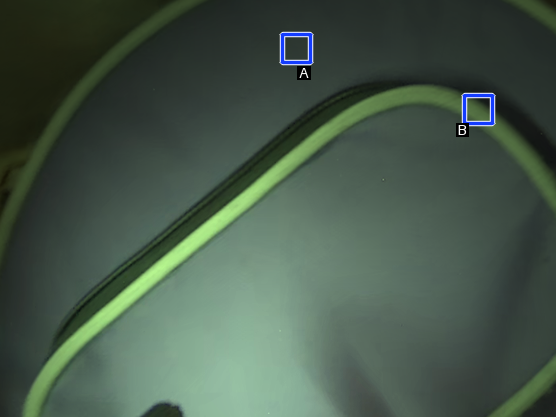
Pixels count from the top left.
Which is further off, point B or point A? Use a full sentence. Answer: Comparing point B with point A, the object at greater depth is point A.
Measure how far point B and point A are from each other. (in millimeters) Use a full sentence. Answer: Measured point to point, point B and point A are 53 millimeters apart.
